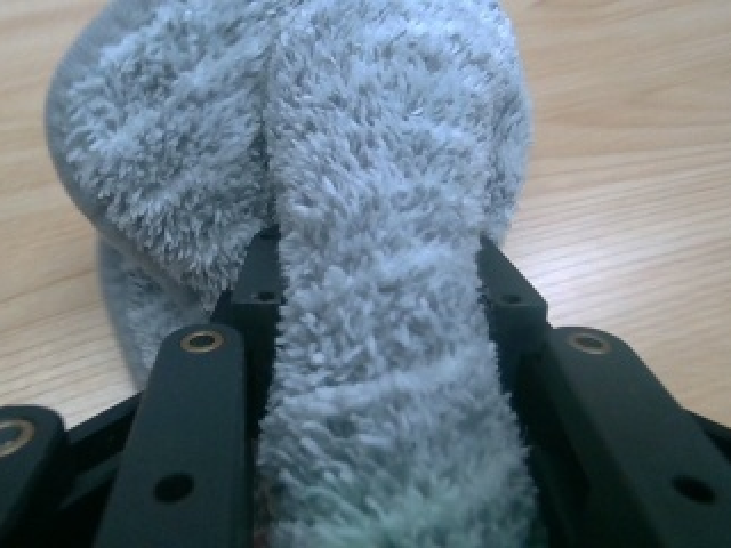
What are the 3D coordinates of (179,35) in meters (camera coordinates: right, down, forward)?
(-0.035, -0.045, 0.090)

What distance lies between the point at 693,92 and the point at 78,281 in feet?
0.704

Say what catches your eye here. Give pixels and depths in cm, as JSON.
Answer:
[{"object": "cloth", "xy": [378, 172], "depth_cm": 8.0}]

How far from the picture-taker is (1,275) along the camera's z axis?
0.420 ft

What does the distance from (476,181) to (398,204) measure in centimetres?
1.6

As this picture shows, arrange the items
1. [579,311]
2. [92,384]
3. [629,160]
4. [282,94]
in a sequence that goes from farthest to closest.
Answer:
[629,160], [579,311], [92,384], [282,94]

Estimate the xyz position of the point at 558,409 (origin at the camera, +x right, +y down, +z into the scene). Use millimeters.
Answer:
(25, 18, 67)

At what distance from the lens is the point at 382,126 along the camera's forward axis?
0.274ft

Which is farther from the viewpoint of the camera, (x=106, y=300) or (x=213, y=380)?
(x=106, y=300)

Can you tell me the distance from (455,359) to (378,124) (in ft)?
0.134

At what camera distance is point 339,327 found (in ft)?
0.233

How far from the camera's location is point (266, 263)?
0.290ft

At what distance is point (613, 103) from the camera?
178 millimetres

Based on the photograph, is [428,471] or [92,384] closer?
[428,471]

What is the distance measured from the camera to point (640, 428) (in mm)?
59

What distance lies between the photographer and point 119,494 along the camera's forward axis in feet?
0.155

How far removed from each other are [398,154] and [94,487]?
65 millimetres

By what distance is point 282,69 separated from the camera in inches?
3.46
